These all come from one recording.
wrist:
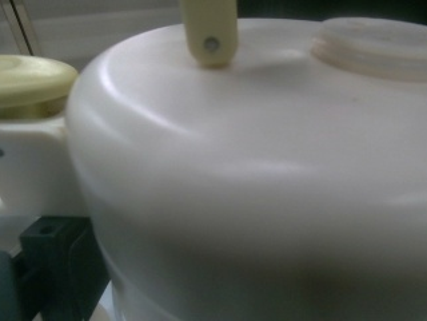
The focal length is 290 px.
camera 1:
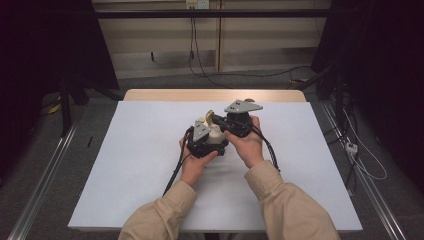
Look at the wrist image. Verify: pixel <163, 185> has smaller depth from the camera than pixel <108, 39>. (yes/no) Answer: yes
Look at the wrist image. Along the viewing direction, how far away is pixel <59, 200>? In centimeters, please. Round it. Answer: ~7 centimeters
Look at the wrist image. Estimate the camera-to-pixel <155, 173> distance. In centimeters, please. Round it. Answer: ~5 centimeters
